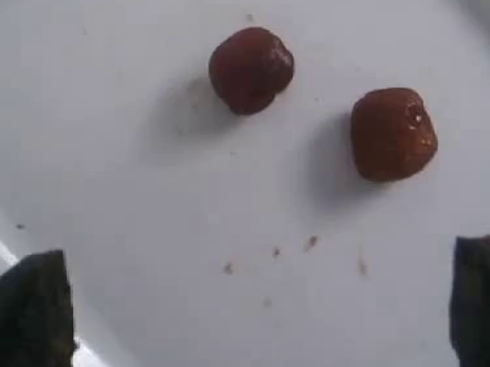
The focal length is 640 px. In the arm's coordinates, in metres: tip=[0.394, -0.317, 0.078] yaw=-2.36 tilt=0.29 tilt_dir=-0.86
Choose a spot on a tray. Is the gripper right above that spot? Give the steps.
Tray: pixel (34, 110)
Spot straight below the gripper: (246, 196)
Offset right in the image ~ -0.072 m
Offset up in the image ~ 0.029 m
Image right, in the arm's axes = (cos(yaw), sin(yaw)) = (cos(-2.36), sin(-2.36)) = (-0.710, -0.704)
Image up, in the arm's axes = (-sin(yaw), cos(yaw)) = (0.704, -0.710)
Move = offset right * image right + offset up * image up = -0.072 * (-0.710, -0.704) + 0.029 * (0.704, -0.710) = (0.072, 0.030) m
Target = tip + move = (0.394, -0.317) + (0.072, 0.030) = (0.466, -0.287) m
Length of the move = sqrt(0.072**2 + 0.030**2) = 0.078 m
Lined up (within 0.02 m)? 0.078 >= 0.02, so no
